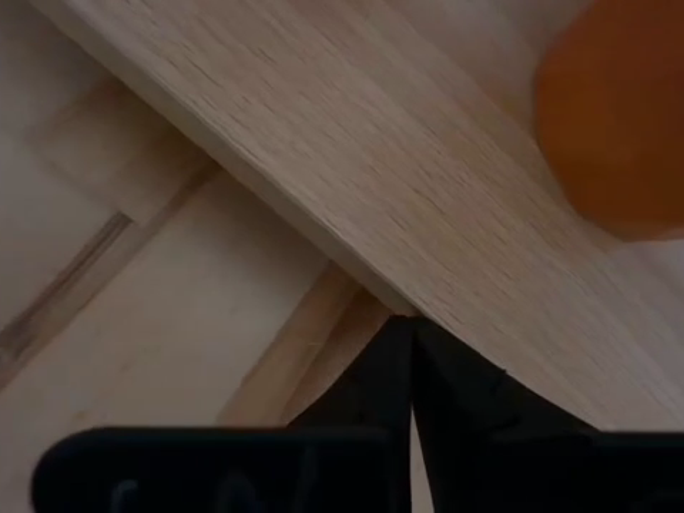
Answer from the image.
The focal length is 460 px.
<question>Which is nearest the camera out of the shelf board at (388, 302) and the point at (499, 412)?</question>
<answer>the point at (499, 412)</answer>
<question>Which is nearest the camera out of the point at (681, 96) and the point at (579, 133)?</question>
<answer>the point at (681, 96)</answer>
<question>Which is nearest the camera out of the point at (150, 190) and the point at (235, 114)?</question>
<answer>the point at (235, 114)</answer>
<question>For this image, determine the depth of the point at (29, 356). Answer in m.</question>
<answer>0.11 m</answer>
